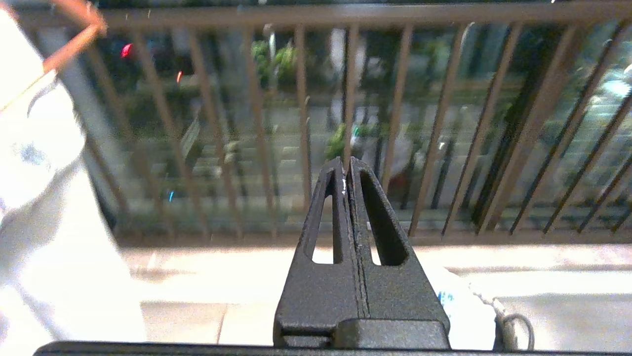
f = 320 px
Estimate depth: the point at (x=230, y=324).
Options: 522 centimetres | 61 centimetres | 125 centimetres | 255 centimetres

125 centimetres

